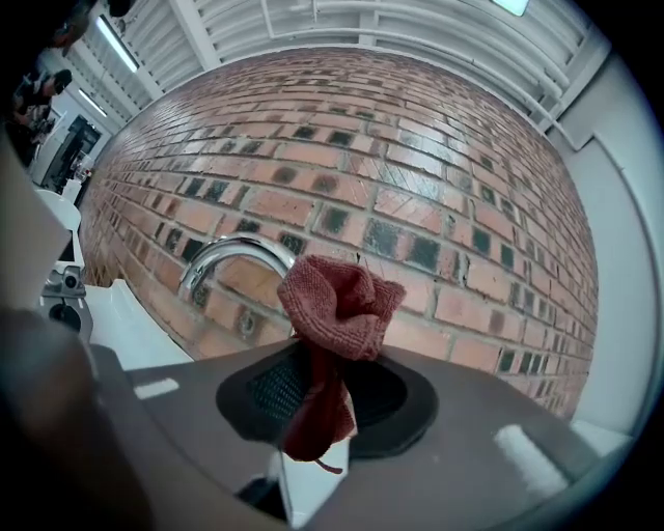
Which is closer: pixel [198, 164], pixel [313, 282]?
pixel [313, 282]
Give me the depth of pixel [279, 348]. No need to be exact.
approximately 8 cm
From the camera, how far is pixel [218, 157]? No need to be exact.
approximately 27 cm
Determine the distance from pixel [279, 348] to pixel [374, 258]. No need to be exact.
approximately 17 cm
Pixel [374, 258] — depth? No need to be exact.
approximately 21 cm
